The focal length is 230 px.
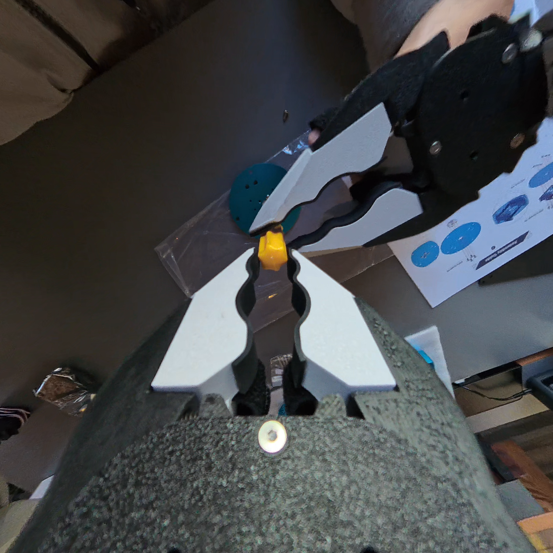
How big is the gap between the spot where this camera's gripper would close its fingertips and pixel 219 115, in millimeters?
170

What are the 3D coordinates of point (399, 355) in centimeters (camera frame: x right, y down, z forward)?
(3.8, 2.4, 7.1)

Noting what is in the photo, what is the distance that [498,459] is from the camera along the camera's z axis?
3.528ft

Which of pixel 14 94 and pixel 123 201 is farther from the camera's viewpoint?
pixel 123 201

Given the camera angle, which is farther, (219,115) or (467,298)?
(467,298)

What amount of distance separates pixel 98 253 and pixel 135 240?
0.160 ft

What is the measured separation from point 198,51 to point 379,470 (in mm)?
301

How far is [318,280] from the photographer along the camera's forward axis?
0.343ft

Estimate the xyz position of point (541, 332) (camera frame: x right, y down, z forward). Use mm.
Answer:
(421, 89, 369)

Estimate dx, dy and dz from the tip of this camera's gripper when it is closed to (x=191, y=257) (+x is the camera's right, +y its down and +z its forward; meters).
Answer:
(-0.104, -0.008, 0.132)

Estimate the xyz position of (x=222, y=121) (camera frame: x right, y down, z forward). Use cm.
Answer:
(-5.3, -15.3, 22.9)

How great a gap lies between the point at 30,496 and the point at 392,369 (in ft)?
2.571

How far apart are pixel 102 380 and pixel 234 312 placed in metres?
0.395

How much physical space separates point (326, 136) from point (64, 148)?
26.4 centimetres

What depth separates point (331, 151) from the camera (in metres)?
0.128

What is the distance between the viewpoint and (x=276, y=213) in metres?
0.147

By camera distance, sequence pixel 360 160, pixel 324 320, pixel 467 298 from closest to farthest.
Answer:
pixel 324 320 < pixel 360 160 < pixel 467 298

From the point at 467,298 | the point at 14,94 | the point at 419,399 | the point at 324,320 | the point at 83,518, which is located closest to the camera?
the point at 83,518

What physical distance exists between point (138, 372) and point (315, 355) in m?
0.052

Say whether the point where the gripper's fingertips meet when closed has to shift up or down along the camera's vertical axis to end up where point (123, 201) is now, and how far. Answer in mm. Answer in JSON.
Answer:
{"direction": "up", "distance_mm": 67}

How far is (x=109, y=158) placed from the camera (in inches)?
9.29

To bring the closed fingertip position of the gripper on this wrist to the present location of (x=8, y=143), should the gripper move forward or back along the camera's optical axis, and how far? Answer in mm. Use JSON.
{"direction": "forward", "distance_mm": 72}

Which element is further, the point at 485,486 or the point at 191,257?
the point at 191,257

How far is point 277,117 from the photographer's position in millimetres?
231

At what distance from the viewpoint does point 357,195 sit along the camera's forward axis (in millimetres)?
169

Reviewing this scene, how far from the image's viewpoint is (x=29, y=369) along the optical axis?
338 millimetres

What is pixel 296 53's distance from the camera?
21.2 cm
